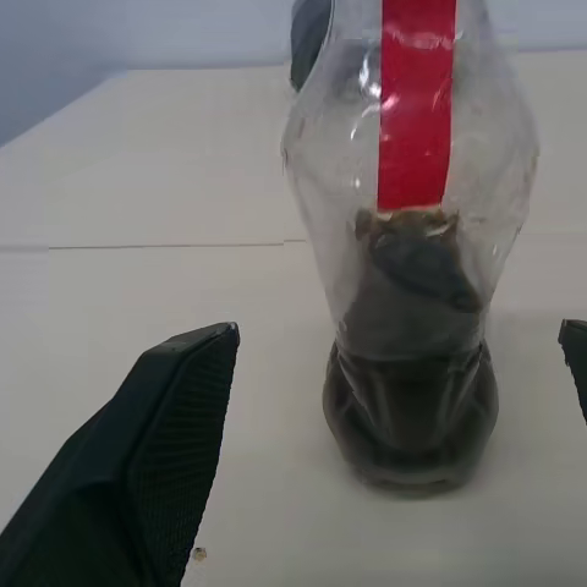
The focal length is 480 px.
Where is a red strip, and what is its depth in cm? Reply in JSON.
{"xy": [413, 97], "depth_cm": 8.3}
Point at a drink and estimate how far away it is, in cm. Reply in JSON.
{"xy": [409, 390], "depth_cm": 11.8}
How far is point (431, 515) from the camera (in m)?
0.141
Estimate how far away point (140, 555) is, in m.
0.061
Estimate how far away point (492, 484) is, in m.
0.144
